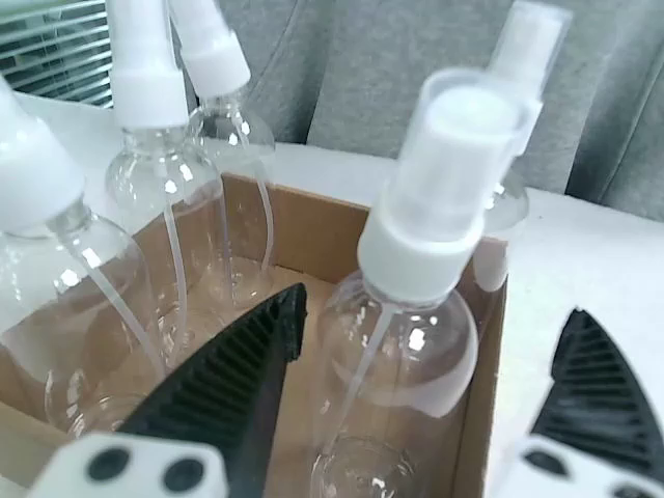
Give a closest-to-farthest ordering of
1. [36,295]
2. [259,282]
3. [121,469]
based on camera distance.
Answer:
[121,469]
[36,295]
[259,282]

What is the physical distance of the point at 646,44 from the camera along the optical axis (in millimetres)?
303

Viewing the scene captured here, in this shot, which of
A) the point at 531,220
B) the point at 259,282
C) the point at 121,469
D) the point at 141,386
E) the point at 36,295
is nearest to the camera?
the point at 121,469

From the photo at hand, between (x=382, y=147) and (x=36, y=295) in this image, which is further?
(x=382, y=147)

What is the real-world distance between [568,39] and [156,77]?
10.79 inches

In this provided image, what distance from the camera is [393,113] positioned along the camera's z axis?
14.92 inches

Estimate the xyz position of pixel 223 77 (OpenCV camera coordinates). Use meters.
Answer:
(-0.048, -0.070, 0.191)

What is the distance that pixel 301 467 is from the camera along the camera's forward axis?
0.636 ft

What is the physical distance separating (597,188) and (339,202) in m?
0.254

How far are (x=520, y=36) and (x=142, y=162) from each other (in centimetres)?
13.5

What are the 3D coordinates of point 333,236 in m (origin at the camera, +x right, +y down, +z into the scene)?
(-0.005, -0.008, 0.262)

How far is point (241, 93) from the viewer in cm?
20.7

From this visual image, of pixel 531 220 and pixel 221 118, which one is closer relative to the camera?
pixel 221 118

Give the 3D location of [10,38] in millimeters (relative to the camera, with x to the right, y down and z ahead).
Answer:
(-534, -340, 748)

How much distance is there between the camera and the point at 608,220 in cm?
37.1

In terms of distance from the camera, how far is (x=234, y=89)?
19.8 cm

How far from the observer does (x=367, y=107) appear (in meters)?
0.383

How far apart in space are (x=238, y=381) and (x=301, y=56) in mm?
341

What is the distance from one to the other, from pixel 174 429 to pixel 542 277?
27.0cm

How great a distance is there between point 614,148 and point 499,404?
249mm

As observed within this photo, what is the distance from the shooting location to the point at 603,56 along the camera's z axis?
311mm

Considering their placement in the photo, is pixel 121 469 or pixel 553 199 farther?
pixel 553 199

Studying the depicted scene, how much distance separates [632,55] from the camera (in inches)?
12.22
